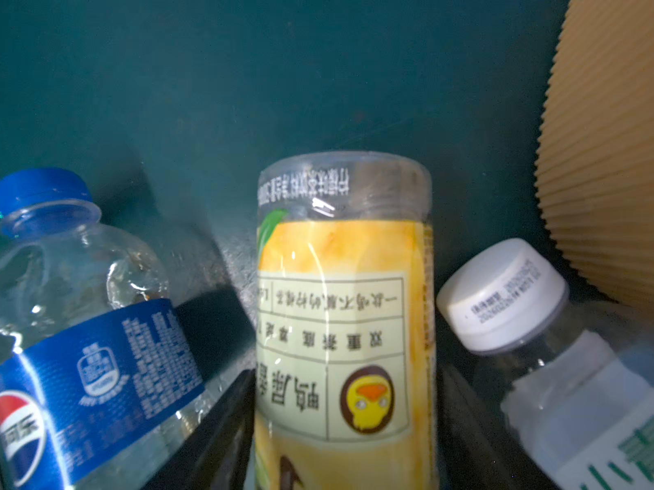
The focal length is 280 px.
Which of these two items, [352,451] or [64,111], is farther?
[64,111]

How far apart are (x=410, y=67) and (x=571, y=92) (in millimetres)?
69

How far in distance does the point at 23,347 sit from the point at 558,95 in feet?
0.724

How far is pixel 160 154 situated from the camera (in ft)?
0.509

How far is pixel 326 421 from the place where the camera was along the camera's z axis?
0.074 metres

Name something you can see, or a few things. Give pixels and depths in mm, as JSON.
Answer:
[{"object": "blue-capped Pepsi bottle", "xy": [70, 318], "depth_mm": 101}, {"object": "yellow label", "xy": [342, 297], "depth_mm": 74}]

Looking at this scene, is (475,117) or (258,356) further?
(475,117)

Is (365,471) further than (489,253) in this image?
No

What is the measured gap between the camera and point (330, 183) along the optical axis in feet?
0.245

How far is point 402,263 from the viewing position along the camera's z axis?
0.077m

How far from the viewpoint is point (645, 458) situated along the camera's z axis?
78 mm

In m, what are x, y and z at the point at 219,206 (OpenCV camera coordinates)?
(-0.057, -0.020, 0.148)

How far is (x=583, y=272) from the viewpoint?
112 millimetres

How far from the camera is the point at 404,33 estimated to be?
13.3 cm

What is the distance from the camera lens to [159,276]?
129 mm

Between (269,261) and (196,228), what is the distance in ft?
0.280

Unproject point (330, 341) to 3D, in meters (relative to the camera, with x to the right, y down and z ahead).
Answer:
(0.001, 0.024, 0.074)

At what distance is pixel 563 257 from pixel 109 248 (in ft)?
0.640
